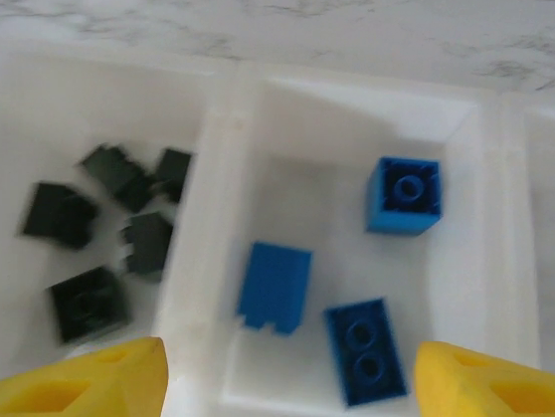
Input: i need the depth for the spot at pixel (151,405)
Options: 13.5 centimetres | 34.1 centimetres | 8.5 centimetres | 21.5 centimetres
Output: 8.5 centimetres
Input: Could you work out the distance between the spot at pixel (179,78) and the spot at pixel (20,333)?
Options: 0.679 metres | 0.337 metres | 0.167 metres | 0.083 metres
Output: 0.167 metres
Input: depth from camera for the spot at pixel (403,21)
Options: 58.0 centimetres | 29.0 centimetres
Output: 29.0 centimetres
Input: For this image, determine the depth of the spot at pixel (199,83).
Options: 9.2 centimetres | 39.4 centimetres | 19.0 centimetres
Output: 19.0 centimetres
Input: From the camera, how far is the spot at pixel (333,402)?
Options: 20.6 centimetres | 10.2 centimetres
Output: 20.6 centimetres
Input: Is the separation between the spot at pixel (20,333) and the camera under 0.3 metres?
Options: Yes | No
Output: Yes
